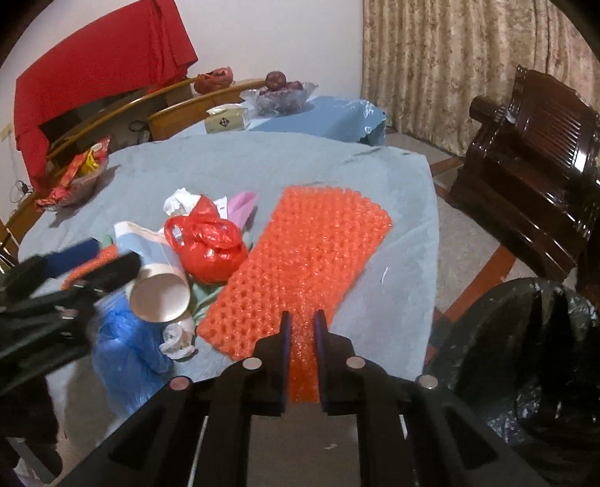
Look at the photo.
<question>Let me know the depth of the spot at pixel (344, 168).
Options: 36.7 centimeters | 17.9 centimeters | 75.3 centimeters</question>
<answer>36.7 centimeters</answer>
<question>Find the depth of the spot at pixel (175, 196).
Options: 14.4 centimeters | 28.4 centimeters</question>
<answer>28.4 centimeters</answer>
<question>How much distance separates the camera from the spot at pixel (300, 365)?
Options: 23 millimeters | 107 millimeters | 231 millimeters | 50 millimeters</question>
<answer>107 millimeters</answer>
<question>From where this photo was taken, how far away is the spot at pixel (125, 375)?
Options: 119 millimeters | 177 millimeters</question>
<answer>119 millimeters</answer>
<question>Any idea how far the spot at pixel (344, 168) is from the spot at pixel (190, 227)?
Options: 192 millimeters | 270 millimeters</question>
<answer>270 millimeters</answer>
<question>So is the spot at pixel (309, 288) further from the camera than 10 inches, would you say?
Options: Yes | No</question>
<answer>No</answer>
